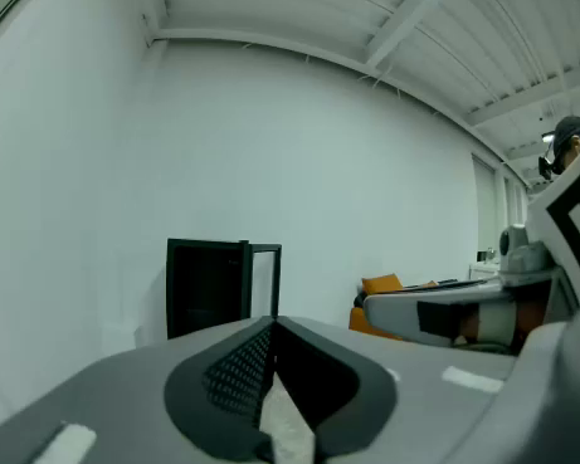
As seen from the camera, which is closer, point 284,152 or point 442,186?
point 284,152

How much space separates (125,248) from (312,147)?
156.6 centimetres

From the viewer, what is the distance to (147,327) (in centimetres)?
104.6

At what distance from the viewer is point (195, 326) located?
1.080 m

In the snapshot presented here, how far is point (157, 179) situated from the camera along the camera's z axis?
3.599 ft

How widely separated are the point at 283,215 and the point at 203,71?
1386 millimetres

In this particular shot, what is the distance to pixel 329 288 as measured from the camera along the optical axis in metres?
1.455

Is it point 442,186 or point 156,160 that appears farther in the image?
point 442,186

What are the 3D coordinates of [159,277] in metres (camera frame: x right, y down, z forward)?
(-0.870, 0.308, 1.093)

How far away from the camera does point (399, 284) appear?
1614 millimetres

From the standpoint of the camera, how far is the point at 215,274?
1.101 m

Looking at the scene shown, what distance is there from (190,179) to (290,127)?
0.854 m

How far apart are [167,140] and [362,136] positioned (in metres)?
1.623

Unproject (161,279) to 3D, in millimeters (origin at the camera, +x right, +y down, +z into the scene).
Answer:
(-854, 325, 1098)

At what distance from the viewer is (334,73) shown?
1.537 metres

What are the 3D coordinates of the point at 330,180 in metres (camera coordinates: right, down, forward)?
(0.324, -0.413, 1.475)

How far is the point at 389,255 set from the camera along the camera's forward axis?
163.1cm

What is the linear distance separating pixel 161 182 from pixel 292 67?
1520mm

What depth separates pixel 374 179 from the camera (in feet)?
5.258

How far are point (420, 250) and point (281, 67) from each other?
7.309 ft

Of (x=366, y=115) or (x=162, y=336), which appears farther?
(x=366, y=115)
